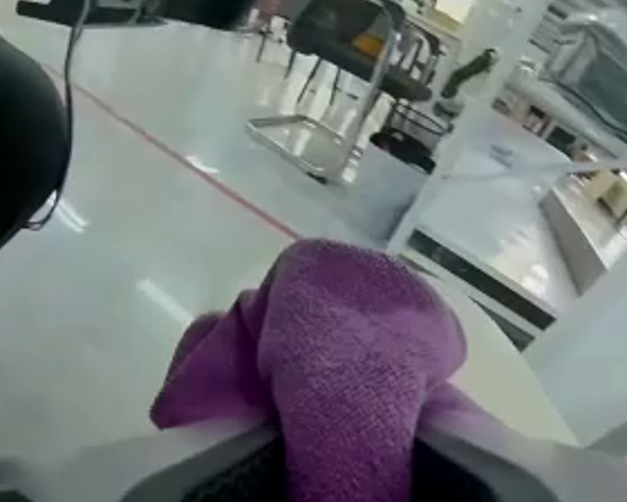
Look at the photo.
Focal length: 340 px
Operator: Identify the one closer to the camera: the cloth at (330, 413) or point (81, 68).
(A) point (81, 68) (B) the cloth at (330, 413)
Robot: B
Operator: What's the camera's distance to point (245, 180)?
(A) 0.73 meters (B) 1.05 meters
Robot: B
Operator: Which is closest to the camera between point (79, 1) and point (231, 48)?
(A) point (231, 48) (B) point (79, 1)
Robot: B
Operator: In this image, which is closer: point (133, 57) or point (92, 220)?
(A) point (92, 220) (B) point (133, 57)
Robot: A
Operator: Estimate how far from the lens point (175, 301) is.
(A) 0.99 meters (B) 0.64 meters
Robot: B
